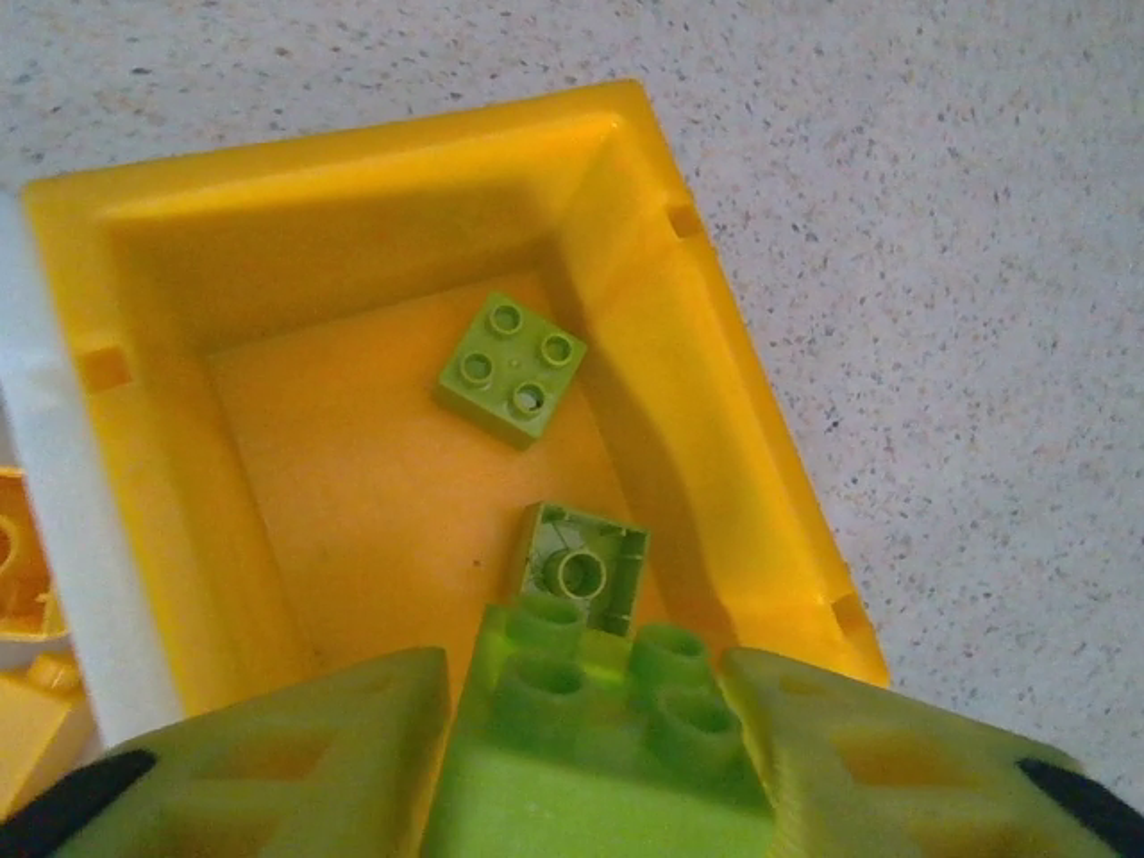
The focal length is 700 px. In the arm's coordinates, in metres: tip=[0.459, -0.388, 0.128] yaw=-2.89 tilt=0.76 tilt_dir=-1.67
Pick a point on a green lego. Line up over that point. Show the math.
Green lego: at (506, 376)
Where the gripper would land: (581, 683)
Error right in the image: about 0.005 m (measured parallel to the ground, though from here the point appears left of the landing spot)
Error up in the image: about 0.069 m
Image right, in the arm's axes = (cos(yaw), sin(yaw)) = (cos(-2.89), sin(-2.89)) = (-0.969, -0.249)
Image up, in the arm's axes = (-sin(yaw), cos(yaw)) = (0.249, -0.969)
Move = error right * image right + error up * image up = 0.005 * (-0.969, -0.249) + 0.069 * (0.249, -0.969) = (0.012, -0.068) m
Target = tip + move = (0.459, -0.388) + (0.012, -0.068) = (0.471, -0.456) m
Length of the move = sqrt(0.012^2 + (-0.068)^2) = 0.069 m
Already lined up (within 0.02 m)? 0.069 >= 0.02, so no
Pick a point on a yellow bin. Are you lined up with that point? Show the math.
Yellow bin: at (263, 304)
Where the gripper would land: (581, 683)
Error right in the image: about -0.056 m
Error up in the image: about 0.079 m
Image right, in the arm's axes = (cos(yaw), sin(yaw)) = (cos(-2.89), sin(-2.89)) = (-0.969, -0.249)
Image up, in the arm's axes = (-sin(yaw), cos(yaw)) = (0.249, -0.969)
Move = error right * image right + error up * image up = -0.056 * (-0.969, -0.249) + 0.079 * (0.249, -0.969) = (0.074, -0.063) m
Target = tip + move = (0.459, -0.388) + (0.074, -0.063) = (0.533, -0.451) m
Length of the move = sqrt(0.074^2 + (-0.063)^2) = 0.097 m
Lined up (within 0.02 m)? 0.097 >= 0.02, so no
